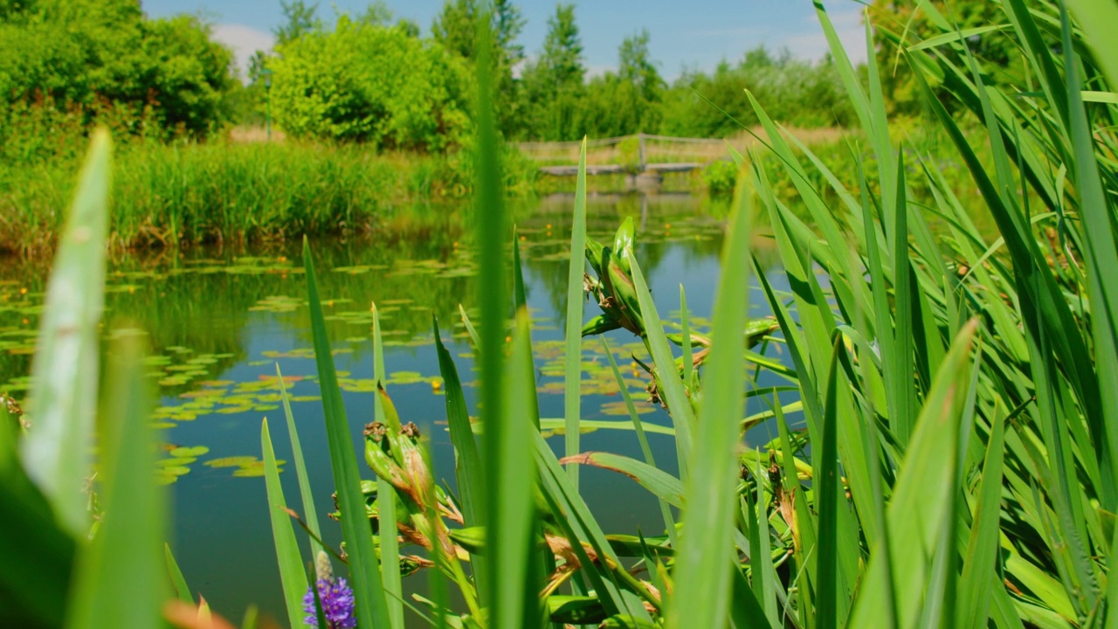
How far does the tall grass blade located at (72, 350) lie from the point of view of this shot? Measure in mm.

About 749mm.

How far does point (134, 412) lie from the point of view of this shot? Measure in mm.

About 743mm.

How far does the green reed blade located at (490, 319) lie from the point of view of this shot? Measure in mm.

About 745mm.

